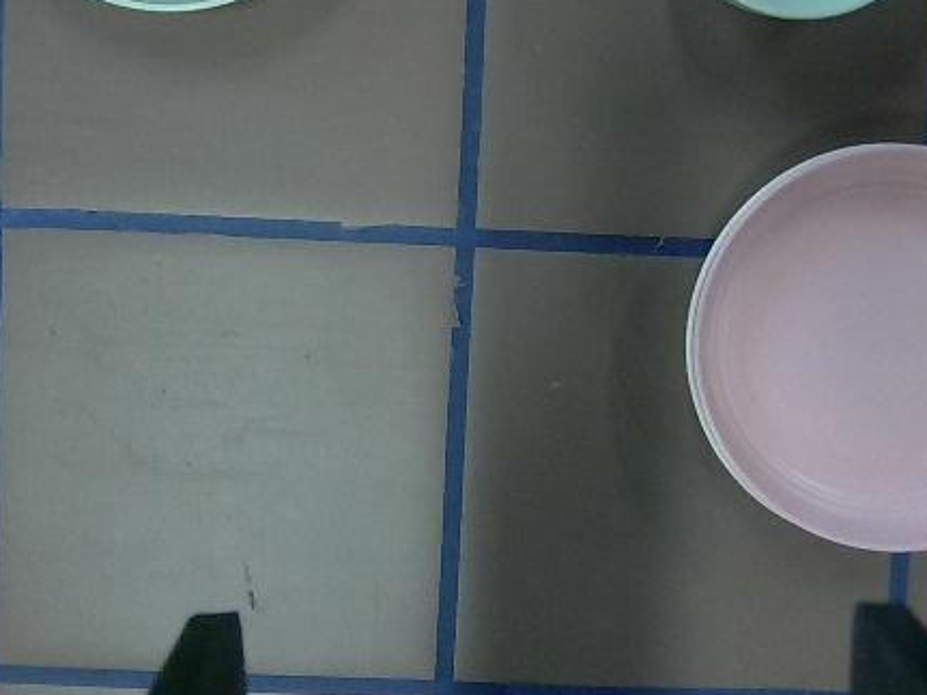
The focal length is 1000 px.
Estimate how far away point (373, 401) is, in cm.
51.5
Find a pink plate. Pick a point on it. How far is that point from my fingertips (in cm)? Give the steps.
Where the fingertips would meet: at (541, 630), depth ≈ 16.0 cm
Pink plate: at (895, 321), depth ≈ 51.4 cm
Ahead = object depth - fingertip depth = 51.4 - 16.0 = 35.4 cm
Right of the fingertips ≈ 21.0 cm
Down from the fingertips ≈ -3.2 cm
Straight-line distance = sqrt(ahead^2 + right^2 + down^2) = sqrt(35.4^2 + 21.0^2 + (-3.2)^2) = 41.3 cm
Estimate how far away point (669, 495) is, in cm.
52.3
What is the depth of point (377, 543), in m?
0.52
